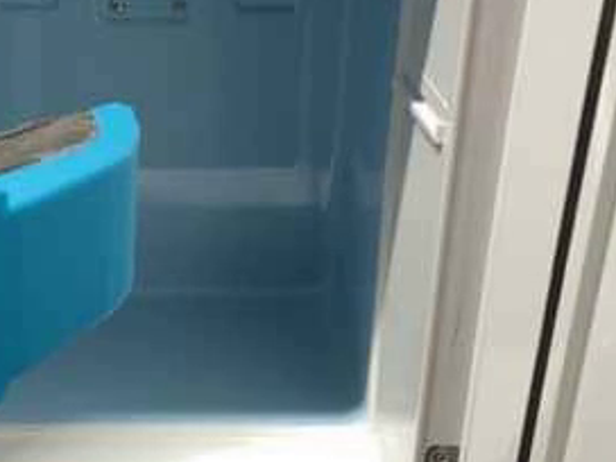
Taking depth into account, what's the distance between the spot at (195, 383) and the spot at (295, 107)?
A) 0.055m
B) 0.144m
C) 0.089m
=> B)
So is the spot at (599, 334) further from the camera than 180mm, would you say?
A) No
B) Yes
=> B)
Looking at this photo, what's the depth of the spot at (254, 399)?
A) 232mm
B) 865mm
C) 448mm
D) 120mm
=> C)
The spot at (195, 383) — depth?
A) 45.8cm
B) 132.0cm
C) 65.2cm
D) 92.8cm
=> A)
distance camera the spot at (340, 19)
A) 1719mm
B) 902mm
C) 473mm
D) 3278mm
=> C)
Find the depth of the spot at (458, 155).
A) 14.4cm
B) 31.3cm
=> B)
